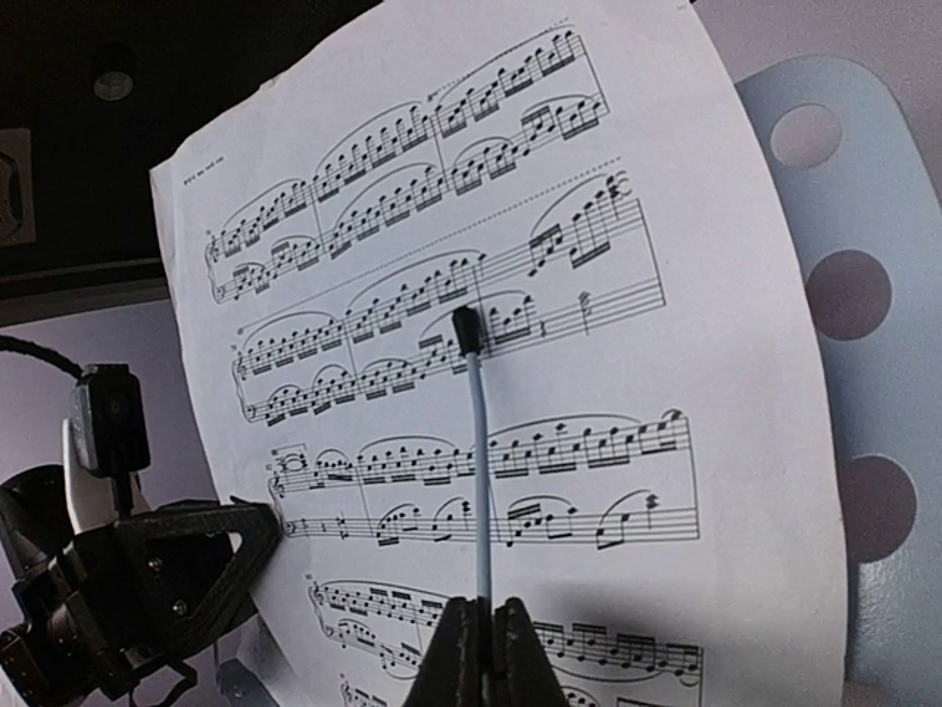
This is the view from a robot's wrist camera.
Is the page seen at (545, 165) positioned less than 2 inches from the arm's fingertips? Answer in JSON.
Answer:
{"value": false}
